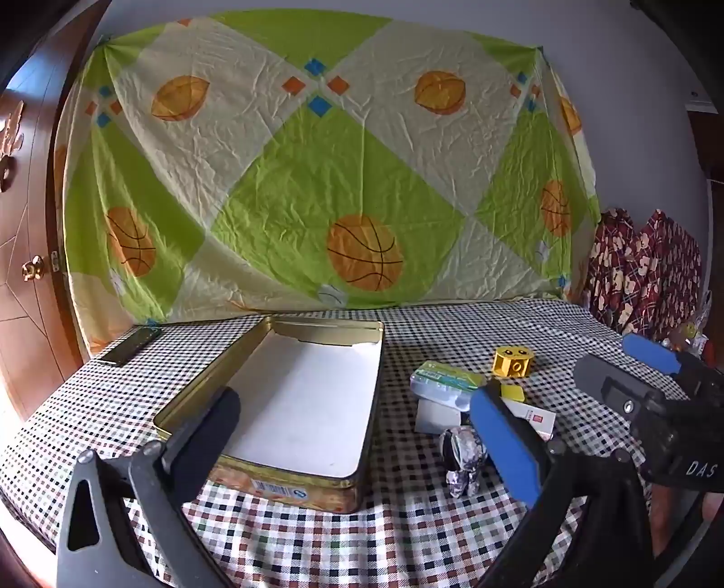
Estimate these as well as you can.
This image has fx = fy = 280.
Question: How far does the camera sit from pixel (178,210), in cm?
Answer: 45 cm

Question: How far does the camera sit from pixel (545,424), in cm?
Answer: 21 cm

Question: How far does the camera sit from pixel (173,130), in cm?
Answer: 38 cm

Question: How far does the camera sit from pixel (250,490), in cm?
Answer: 18 cm

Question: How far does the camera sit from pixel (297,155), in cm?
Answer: 45 cm

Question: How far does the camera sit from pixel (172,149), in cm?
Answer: 39 cm

